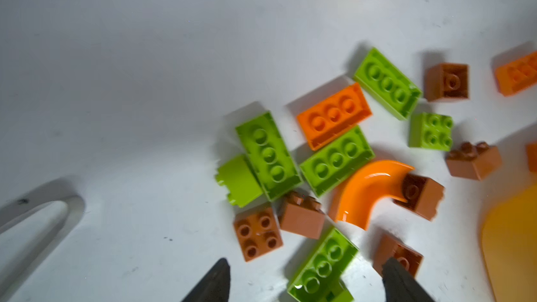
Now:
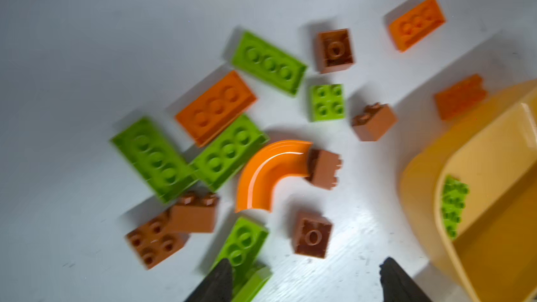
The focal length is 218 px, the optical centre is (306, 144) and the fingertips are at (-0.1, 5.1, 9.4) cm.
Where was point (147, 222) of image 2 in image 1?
[255, 214]
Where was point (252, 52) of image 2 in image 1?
[374, 69]
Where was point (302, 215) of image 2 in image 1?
[388, 239]
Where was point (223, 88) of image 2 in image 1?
[342, 97]
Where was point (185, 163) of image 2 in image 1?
[296, 163]
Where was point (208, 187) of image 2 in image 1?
[311, 192]
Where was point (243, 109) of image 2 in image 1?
[357, 121]
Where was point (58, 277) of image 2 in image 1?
[157, 248]
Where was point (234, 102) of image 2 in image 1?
[349, 113]
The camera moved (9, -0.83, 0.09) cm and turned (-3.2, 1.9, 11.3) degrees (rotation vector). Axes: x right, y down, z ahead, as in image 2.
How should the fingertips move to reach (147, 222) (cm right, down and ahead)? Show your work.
Match in image 1: (255, 214)
Lens distortion: small
Without the rotation = (255, 214) rotated by (3.2, -1.9, -11.3) degrees = (262, 211)
Shift in x = 262 - 147 = 115 px
Pixels from centre = 262 - 306 = -44 px
Depth = (focal length × move right - pixels from centre × move ahead) / shift = (218 × 9 - (-44) × 0.09) / 115 = (1962 - (-3.96)) / 115 = 1965.96 / 115 = 17.1 cm
Right of the camera ≈ -12.5 cm
Down from the camera ≈ 5.7 cm
From the fingertips = (right, down, depth) - fingertips = (-12.5, 5.7, 17.1) - (-0.1, 5.1, 9.4) = (-12.4, 0.6, 7.7) cm
If I closed now, would that point be between the fingertips? no
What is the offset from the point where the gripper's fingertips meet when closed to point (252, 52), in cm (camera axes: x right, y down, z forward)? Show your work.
Match in image 1: (374, 69)
Lens distortion: small
Without the rotation = (374, 69) rotated by (3.2, -1.9, -11.3) degrees = (350, 44)
Shift in x = 350 - 252 = 98 px
Pixels from centre = 350 - 306 = 44 px
Depth = (focal length × move right - pixels from centre × move ahead) / shift = (218 × 9 - 44 × 0.09) / 98 = (1962 - 3.96) / 98 = 1958.04 / 98 = 20.0 cm
Right of the camera ≈ -4.9 cm
Down from the camera ≈ -7.9 cm
From the fingertips = (right, down, depth) - fingertips = (-4.9, -7.9, 20.0) - (-0.1, 5.1, 9.4) = (-4.8, -13.0, 10.6) cm
If I closed now, would that point be between the fingertips? no
